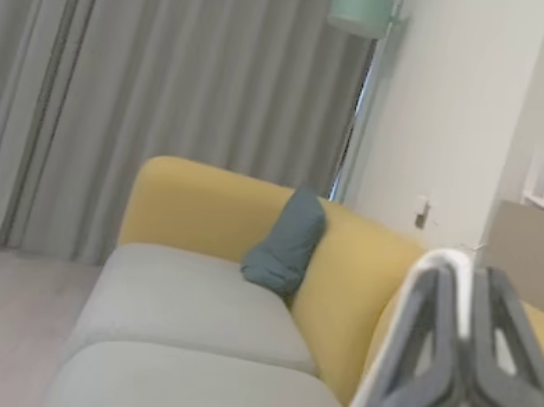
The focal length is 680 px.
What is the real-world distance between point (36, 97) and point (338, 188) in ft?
4.829

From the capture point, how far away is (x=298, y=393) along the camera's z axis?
148.2 centimetres

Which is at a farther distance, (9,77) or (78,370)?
(9,77)

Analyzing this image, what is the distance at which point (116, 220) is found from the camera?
3.689m

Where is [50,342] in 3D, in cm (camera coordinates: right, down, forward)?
(-70.8, 46.4, 248.8)

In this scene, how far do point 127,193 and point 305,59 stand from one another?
44.79 inches

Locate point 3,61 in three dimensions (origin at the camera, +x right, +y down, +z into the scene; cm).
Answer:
(-119.8, -65.1, 356.9)

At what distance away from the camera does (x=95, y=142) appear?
365.7 cm

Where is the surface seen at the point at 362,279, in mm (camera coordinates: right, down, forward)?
(237, 204, 1813)

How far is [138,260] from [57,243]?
54.43 inches

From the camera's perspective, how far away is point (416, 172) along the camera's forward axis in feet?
8.421

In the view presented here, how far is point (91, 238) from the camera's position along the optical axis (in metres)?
3.689

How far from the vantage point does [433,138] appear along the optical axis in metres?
2.512

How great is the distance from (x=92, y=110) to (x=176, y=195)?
103.6cm

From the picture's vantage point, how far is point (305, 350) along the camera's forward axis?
1.855 m

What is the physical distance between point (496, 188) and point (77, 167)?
7.716ft

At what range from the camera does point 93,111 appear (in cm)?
364.1

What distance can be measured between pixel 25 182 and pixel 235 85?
1091 millimetres

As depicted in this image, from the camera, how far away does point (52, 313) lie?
278.6 cm
